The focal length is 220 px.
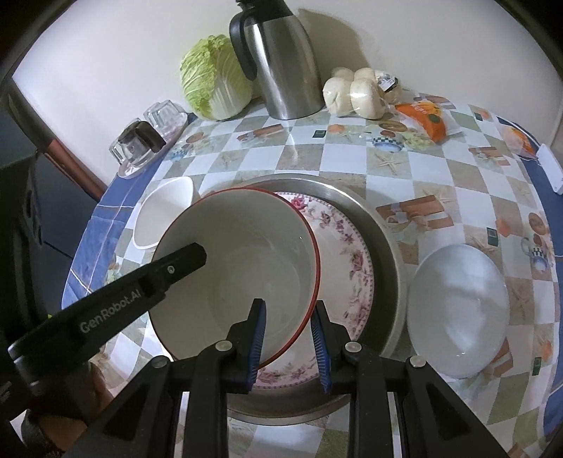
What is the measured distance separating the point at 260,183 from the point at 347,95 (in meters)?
0.24

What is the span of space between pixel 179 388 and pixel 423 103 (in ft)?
1.50

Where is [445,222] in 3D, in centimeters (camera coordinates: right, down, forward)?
(19.6, -3.2, 21.0)

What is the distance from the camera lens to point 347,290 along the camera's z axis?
17.5 cm

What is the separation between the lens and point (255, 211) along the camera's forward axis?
0.14m

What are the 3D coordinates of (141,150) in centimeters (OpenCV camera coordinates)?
(-37.8, -25.9, 43.6)

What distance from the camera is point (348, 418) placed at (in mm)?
153

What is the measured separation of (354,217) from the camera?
0.18 meters

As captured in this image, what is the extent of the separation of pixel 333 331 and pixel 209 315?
10.9 cm

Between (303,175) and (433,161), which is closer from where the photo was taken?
(303,175)

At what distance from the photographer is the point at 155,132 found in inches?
16.02

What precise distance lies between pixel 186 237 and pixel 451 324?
0.850ft

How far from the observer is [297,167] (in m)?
0.30

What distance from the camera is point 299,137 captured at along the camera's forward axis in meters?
0.33

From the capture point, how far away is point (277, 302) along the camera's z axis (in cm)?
15.9

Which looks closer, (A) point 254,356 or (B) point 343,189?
(A) point 254,356

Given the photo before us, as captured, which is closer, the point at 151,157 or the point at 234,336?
the point at 234,336

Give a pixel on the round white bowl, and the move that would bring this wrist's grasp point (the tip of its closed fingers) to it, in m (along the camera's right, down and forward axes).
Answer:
(457, 313), offset (0.180, 0.032, 0.037)
